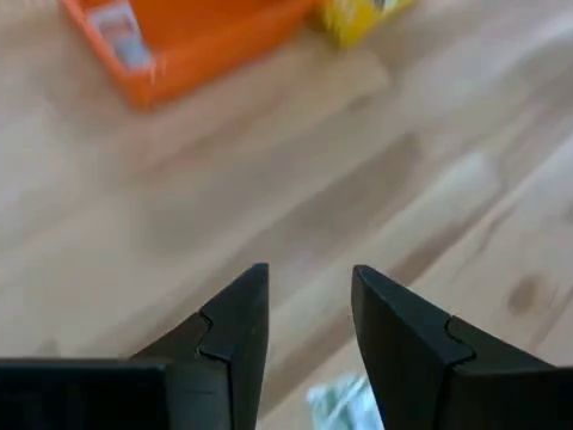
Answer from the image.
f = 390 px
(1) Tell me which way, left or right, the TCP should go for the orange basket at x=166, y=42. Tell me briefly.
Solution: Left!
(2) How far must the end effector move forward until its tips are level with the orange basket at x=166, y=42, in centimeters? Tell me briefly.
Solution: About 19.0 cm along the axis.
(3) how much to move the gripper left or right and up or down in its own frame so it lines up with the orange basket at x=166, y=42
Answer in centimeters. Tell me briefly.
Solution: Go 8.4 cm left and 7.9 cm up.
